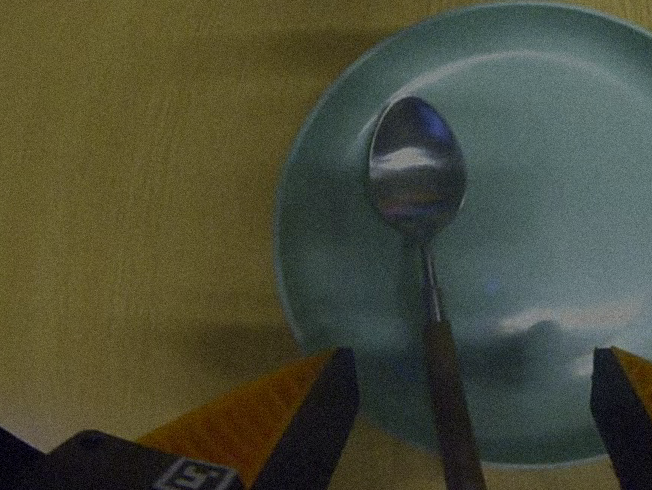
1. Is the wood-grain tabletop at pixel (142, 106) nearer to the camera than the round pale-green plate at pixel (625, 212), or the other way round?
the round pale-green plate
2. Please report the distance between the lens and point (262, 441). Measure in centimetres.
11.0cm
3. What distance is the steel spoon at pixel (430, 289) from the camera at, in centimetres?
18.8cm
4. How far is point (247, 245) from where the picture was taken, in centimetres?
22.0cm
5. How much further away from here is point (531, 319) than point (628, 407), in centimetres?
7.8cm
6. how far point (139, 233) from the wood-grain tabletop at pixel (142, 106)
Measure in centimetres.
7.5cm
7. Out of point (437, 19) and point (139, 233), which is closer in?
point (437, 19)
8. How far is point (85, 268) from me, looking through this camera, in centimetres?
24.4cm
